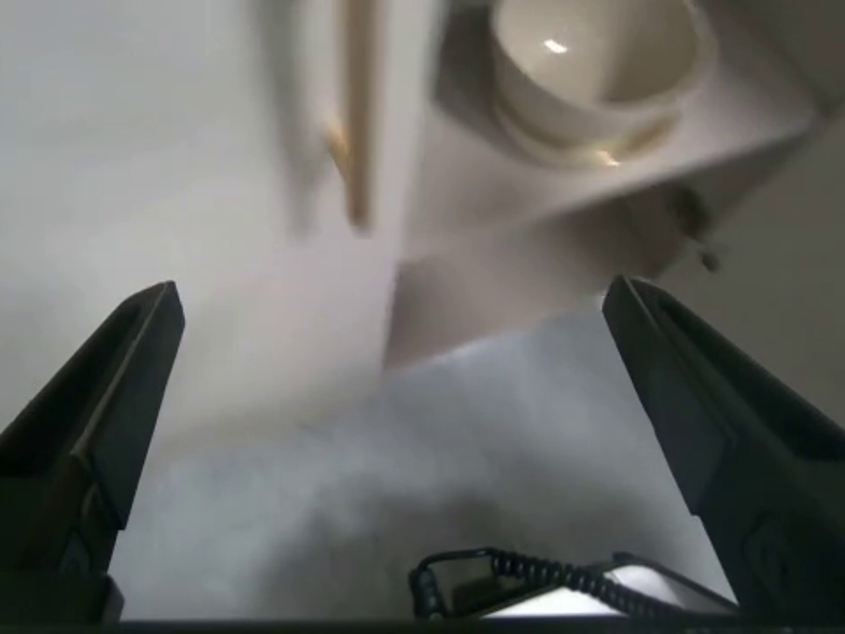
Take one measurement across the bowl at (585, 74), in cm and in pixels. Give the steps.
Actual size: about 14.0 cm
Endpoints: (495, 74), (706, 74)
Size in the image = 706 - 495 = 211 px
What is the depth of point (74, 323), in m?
0.277
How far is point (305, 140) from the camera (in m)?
0.215
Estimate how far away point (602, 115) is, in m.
0.377
